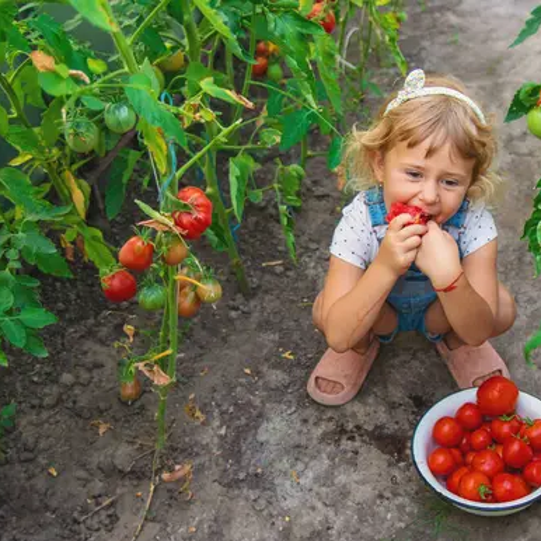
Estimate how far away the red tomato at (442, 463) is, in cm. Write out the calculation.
Edges: (427, 462), (458, 462)
True span ≈ 6.6 cm
Apparent span = 458 - 427 = 31 px
Focal length ≈ 800 px
Distance from the camera = focal length · true span / apparent span = 800 · 6.6 / 31 = 170.3 cm
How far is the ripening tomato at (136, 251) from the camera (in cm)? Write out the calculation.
Edges: (136, 235), (136, 272)
True span ≈ 7.0 cm
Apparent span = 272 - 235 = 37 px
Distance from the camera = focal length · true span / apparent span = 800 · 7.0 / 37 = 151.4 cm
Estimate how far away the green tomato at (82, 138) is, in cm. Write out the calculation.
Edges: (82, 118), (82, 154)
True span ≈ 6.8 cm
Apparent span = 154 - 118 = 36 px
Distance from the camera = focal length · true span / apparent span = 800 · 6.8 / 36 = 151.1 cm
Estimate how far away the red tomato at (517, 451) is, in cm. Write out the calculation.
Edges: (515, 437), (515, 469)
True span ≈ 6.6 cm
Apparent span = 469 - 437 = 32 px
Distance from the camera = focal length · true span / apparent span = 800 · 6.6 / 32 = 165.0 cm
